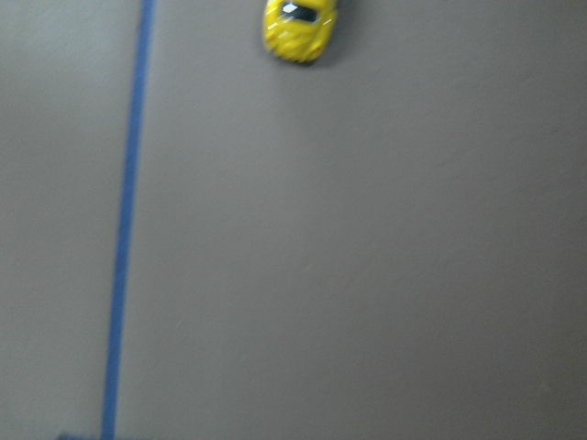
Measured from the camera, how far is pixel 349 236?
311 millimetres

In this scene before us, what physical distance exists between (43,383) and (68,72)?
23.0 centimetres

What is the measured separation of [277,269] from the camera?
1.024ft

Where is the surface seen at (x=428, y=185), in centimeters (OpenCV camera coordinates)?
(9.8, -2.7, 31.0)

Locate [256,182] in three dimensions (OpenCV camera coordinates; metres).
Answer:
(-0.027, -0.029, 0.310)

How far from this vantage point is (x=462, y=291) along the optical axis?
31.3 cm

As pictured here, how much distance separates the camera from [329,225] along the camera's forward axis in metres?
0.31

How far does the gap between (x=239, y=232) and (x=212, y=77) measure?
4.47 inches

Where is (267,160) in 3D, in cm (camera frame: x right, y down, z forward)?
(-1.9, -4.5, 30.9)

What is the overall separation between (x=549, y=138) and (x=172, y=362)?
0.32 m

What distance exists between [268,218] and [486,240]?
6.31 inches

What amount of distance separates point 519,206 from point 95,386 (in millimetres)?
339

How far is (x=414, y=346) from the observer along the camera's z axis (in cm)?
31.5

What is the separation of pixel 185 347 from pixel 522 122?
296 millimetres

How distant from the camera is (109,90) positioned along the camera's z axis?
30.9 centimetres

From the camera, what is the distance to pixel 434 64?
0.31 metres

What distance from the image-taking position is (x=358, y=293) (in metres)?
0.31

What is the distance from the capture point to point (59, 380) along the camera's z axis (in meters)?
0.32
